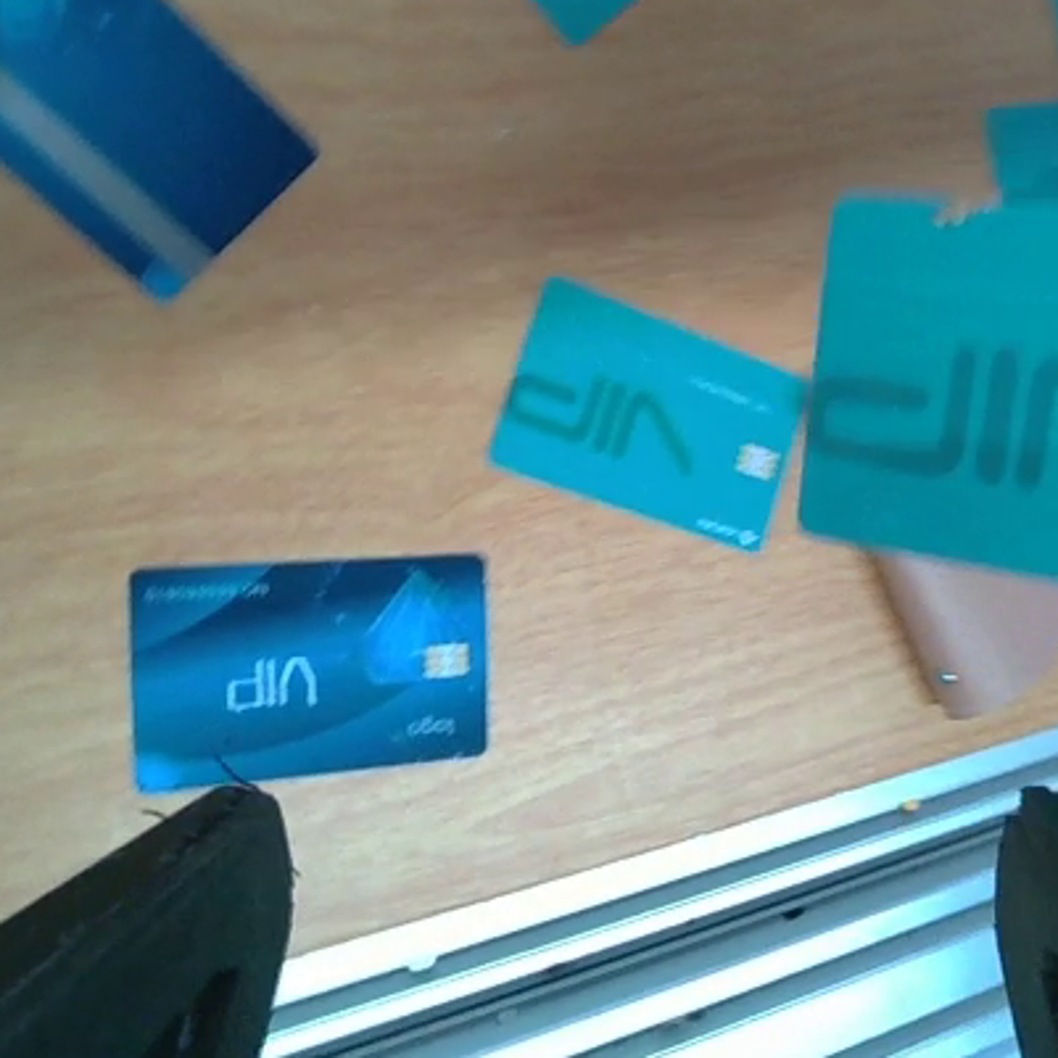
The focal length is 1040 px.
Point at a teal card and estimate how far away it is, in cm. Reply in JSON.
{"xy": [634, 415], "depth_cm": 28.5}
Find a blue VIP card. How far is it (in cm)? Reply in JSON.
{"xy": [19, 25], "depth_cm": 22.8}
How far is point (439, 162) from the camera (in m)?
0.263
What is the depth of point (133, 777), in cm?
24.2
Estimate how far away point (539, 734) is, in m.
0.278
